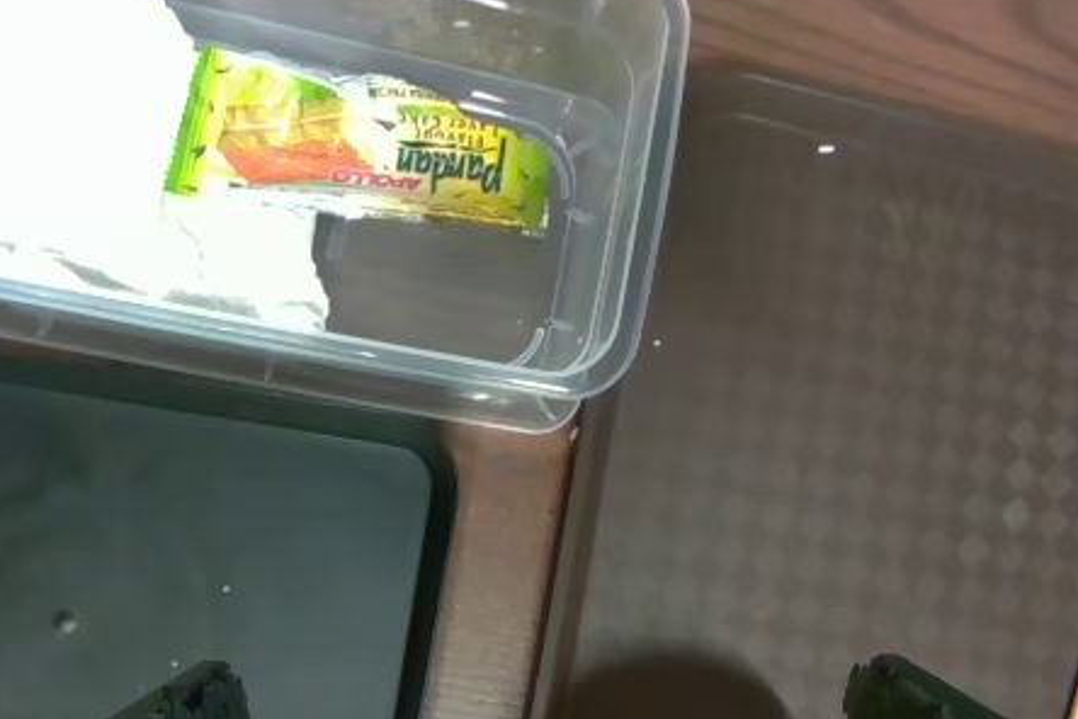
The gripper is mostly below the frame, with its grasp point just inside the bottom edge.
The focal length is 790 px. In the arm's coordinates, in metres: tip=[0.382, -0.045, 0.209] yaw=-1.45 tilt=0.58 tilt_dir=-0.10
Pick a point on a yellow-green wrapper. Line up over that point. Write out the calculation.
Yellow-green wrapper: at (367, 142)
Where the gripper would land: (460, 570)
Gap right in the picture ≈ -0.039 m
Gap up in the picture ≈ 0.161 m
Picture right, in the arm's axes = (cos(yaw), sin(yaw)) = (cos(-1.45), sin(-1.45)) = (0.121, -0.993)
Picture up, in the arm's axes = (-sin(yaw), cos(yaw)) = (0.993, 0.121)
Move = gap right × picture right + gap up × picture up = -0.039 × (0.121, -0.993) + 0.161 × (0.993, 0.121) = (0.155, 0.058) m
Target = tip + move = (0.382, -0.045) + (0.155, 0.058) = (0.537, 0.013) m
Distance to move = √(0.155² + 0.058²) = 0.165 m
Lined up to begin with (within 0.02 m)? 0.165 ≥ 0.02, so no
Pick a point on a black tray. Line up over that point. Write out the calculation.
Black tray: at (78, 589)
Where the gripper would land: (460, 570)
Gap right in the picture ≈ -0.141 m
Gap up in the picture ≈ -0.007 m
Picture right, in the arm's axes = (cos(yaw), sin(yaw)) = (cos(-1.45), sin(-1.45)) = (0.121, -0.993)
Picture up, in the arm's axes = (-sin(yaw), cos(yaw)) = (0.993, 0.121)
Move = gap right × picture right + gap up × picture up = -0.141 × (0.121, -0.993) + (-0.007) × (0.993, 0.121) = (-0.024, 0.139) m
Target = tip + move = (0.382, -0.045) + (-0.024, 0.139) = (0.358, 0.094) m
Distance to move = √((-0.024)² + 0.139²) = 0.141 m
Lined up to begin with (within 0.02 m)? 0.141 ≥ 0.02, so no
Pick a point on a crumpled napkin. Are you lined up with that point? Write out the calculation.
Crumpled napkin: at (78, 117)
Where the gripper would land: (460, 570)
Gap right in the picture ≈ -0.136 m
Gap up in the picture ≈ 0.158 m
Picture right, in the arm's axes = (cos(yaw), sin(yaw)) = (cos(-1.45), sin(-1.45)) = (0.121, -0.993)
Picture up, in the arm's axes = (-sin(yaw), cos(yaw)) = (0.993, 0.121)
Move = gap right × picture right + gap up × picture up = -0.136 × (0.121, -0.993) + 0.158 × (0.993, 0.121) = (0.140, 0.154) m
Target = tip + move = (0.382, -0.045) + (0.140, 0.154) = (0.522, 0.109) m
Distance to move = √(0.140² + 0.154²) = 0.208 m
Lined up (within 0.02 m)? 0.208 ≥ 0.02, so no
